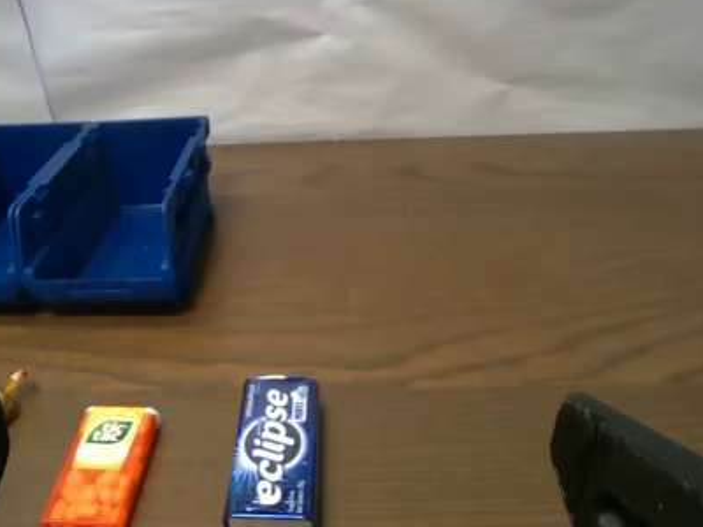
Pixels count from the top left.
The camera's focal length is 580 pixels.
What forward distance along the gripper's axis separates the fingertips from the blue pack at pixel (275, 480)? About 0.090 m
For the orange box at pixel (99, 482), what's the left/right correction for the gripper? Left: 0.086 m
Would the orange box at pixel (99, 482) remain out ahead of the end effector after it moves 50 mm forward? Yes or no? Yes
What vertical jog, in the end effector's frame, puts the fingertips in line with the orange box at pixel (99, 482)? Down: 0.155 m
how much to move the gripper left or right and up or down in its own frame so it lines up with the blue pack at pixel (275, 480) Left: 0.006 m / down: 0.143 m
